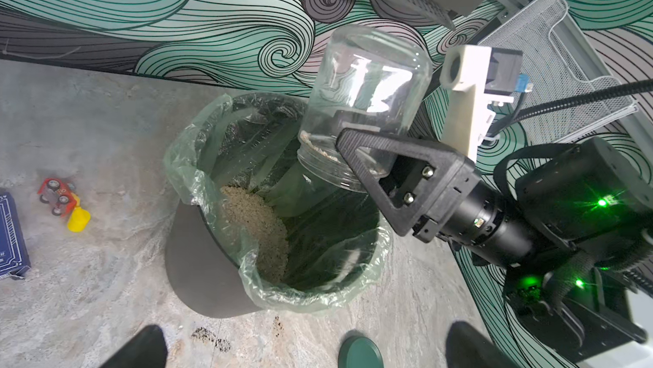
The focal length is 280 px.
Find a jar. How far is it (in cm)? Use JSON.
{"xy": [374, 75], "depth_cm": 19.8}
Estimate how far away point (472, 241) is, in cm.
24.0
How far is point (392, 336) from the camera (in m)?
0.539
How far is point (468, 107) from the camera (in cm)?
22.6
